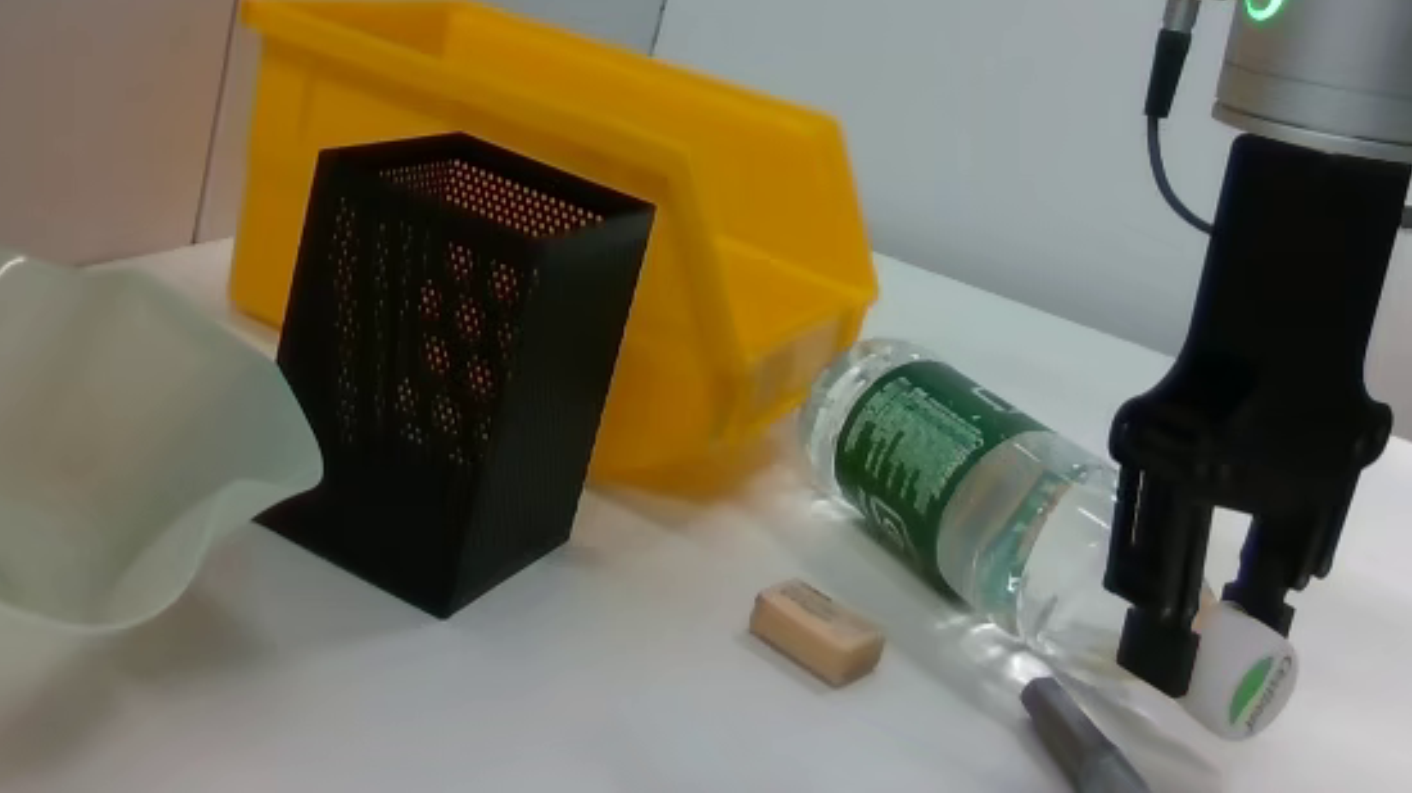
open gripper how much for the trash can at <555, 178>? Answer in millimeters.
The trash can at <555, 178>: about 96 millimeters.
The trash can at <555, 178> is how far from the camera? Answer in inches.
That's 18.3 inches.
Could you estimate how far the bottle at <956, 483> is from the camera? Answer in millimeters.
Estimated at 479 millimeters.
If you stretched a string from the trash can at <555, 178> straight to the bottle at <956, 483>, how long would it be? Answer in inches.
About 6.1 inches, straight-line.
